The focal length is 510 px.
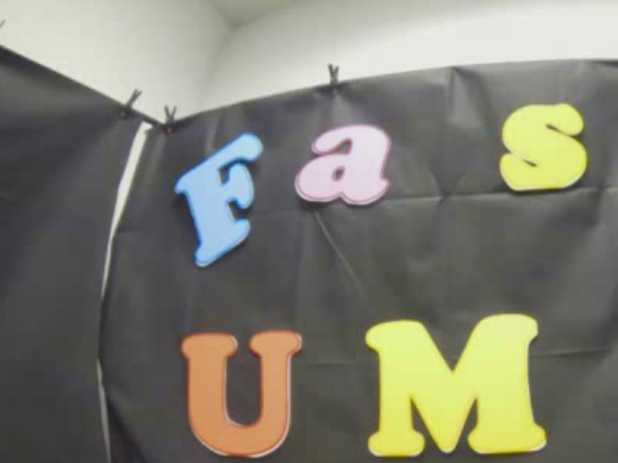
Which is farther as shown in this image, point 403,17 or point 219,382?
point 403,17

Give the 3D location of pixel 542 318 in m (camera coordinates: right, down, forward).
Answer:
(0.469, 0.200, 0.916)

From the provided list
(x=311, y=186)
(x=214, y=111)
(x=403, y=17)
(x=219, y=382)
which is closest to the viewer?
(x=219, y=382)

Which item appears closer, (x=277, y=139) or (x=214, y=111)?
(x=277, y=139)

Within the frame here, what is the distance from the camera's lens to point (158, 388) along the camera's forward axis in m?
1.252

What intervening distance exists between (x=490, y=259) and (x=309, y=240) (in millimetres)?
442

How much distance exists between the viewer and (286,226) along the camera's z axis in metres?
1.285

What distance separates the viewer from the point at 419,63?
4.706 feet

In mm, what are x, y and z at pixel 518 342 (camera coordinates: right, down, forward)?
(417, 253, 914)

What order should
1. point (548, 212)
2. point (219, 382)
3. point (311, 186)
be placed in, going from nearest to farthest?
point (548, 212) → point (219, 382) → point (311, 186)

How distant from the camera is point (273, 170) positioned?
55.29 inches

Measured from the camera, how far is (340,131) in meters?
1.372

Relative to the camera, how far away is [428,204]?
1150 millimetres

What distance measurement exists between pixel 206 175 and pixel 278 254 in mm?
449

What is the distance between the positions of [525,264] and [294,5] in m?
3.067

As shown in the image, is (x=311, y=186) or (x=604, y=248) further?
(x=311, y=186)

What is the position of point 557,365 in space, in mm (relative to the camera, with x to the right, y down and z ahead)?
(478, 298, 853)

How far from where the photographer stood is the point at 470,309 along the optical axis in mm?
996

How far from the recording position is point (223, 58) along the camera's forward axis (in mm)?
3336

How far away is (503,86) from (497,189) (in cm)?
36.8

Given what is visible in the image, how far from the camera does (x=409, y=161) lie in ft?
4.065

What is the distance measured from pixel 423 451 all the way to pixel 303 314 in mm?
434

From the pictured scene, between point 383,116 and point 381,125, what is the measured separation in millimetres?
37
